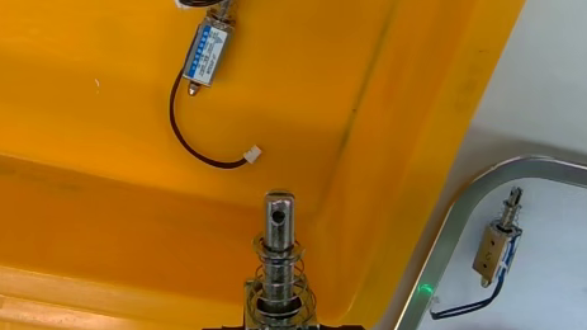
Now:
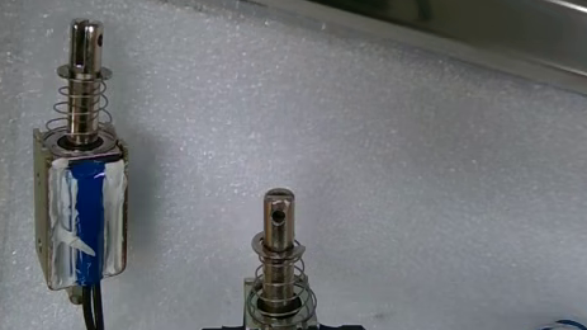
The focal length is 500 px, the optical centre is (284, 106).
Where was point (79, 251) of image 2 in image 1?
[502, 268]
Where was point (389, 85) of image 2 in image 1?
out of view
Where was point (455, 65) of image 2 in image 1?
out of view
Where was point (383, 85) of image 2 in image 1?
out of view
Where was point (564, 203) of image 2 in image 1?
out of view
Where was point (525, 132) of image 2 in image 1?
out of view
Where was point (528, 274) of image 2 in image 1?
out of view
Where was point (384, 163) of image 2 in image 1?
out of view
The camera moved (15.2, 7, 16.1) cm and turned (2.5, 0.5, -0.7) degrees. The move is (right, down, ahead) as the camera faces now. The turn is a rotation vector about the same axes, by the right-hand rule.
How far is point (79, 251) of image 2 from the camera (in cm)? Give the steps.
Same point in image 1: (502, 268)
Lens distortion: small
With the camera's turn undone = (502, 268) rotated by (-2.5, -0.5, 0.7) degrees = (498, 294)
Disparity in x = 498 − 79 = 419 px
Pixels from centre = 498 − 284 = 214 px
Depth = (focal length × move right − pixels from centre × move ahead) ÷ disparity = (500 × 15.2 − 214 × 16.1) ÷ 419 = (7600 − 3445.4) ÷ 419 = 4154.6 ÷ 419 = 9.9 cm
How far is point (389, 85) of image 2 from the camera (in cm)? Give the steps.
Same point in image 1: out of view, so can't triangulate
Depth ≈ 10.8 cm
